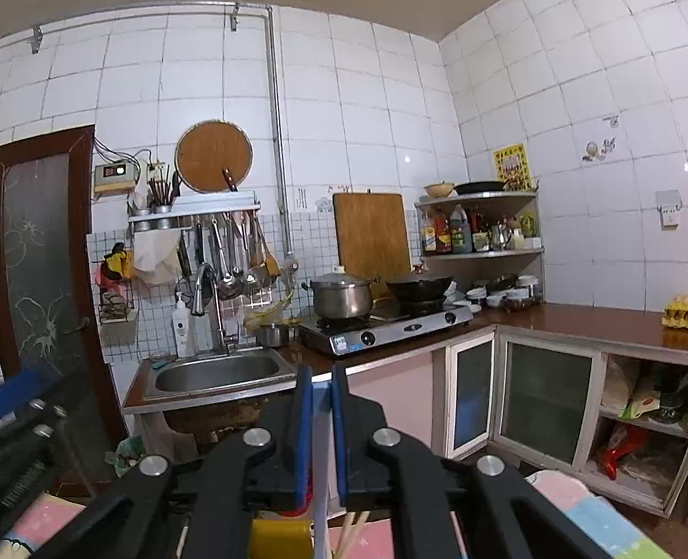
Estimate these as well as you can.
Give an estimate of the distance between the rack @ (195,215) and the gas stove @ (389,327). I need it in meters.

0.94 m

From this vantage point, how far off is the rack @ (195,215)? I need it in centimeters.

135 cm

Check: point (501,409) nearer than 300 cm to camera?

yes

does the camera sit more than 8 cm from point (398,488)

no

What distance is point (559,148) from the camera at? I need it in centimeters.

152 cm

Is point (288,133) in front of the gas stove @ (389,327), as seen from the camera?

no

